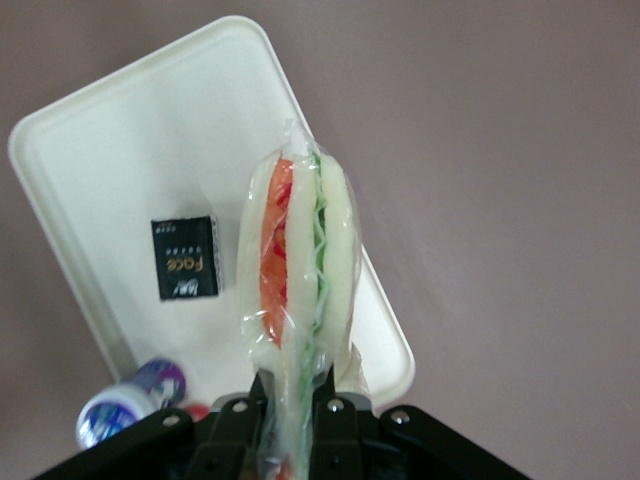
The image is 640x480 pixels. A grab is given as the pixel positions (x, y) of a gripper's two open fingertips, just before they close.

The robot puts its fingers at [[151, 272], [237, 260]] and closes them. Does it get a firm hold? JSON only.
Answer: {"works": true}

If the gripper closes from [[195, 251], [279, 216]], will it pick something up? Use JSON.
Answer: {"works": false, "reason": "finger_hits_object"}

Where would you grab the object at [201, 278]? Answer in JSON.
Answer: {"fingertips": [[149, 262], [235, 242]]}

